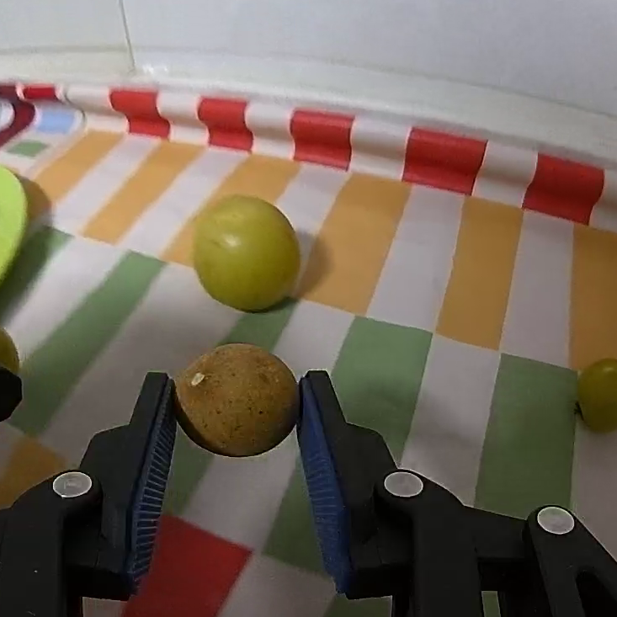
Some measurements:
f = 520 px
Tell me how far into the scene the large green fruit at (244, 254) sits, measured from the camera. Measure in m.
0.22 m
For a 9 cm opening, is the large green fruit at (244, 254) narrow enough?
yes
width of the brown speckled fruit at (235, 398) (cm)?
3 cm
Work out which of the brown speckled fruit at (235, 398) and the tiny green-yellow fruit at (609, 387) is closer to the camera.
the brown speckled fruit
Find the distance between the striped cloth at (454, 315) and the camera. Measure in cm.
22 cm
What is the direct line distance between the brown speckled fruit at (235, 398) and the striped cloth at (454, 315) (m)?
0.15 m
